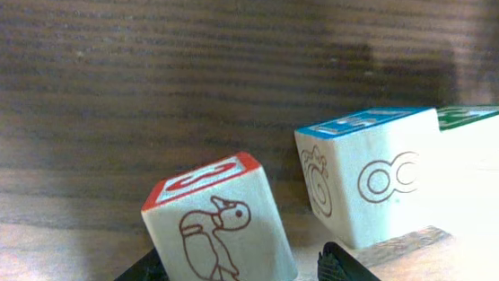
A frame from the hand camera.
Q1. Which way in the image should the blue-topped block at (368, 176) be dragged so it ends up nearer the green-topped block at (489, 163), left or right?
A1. Right.

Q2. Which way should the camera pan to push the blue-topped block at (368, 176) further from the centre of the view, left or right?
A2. Left.

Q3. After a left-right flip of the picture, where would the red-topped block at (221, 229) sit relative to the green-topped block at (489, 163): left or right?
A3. Right.

